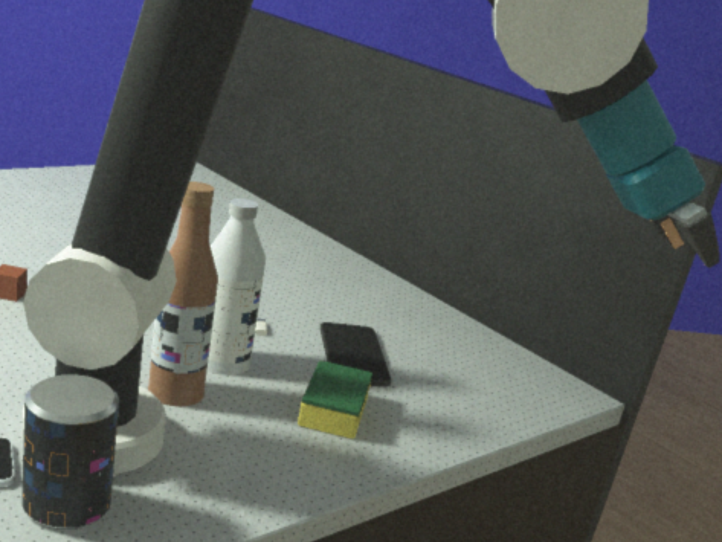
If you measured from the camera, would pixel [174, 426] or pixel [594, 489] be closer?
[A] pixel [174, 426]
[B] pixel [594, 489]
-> [A] pixel [174, 426]
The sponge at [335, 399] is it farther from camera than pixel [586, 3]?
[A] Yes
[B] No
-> [A] Yes
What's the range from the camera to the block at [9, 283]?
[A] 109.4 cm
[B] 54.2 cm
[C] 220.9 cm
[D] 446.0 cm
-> [A] 109.4 cm
